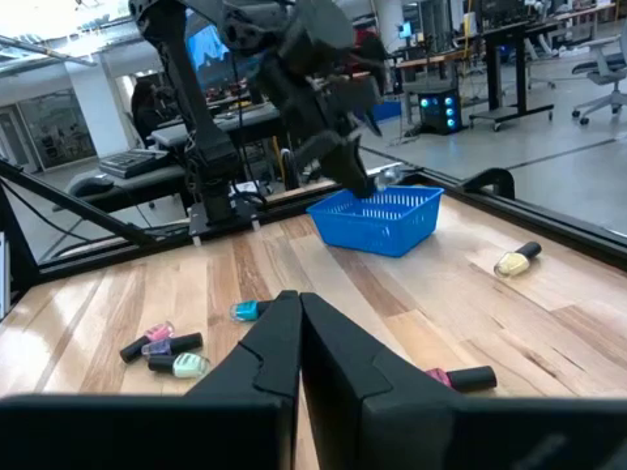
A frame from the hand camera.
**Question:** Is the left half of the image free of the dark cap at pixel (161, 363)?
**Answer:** no

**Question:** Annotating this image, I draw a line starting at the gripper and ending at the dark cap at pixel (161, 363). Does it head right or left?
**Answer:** left

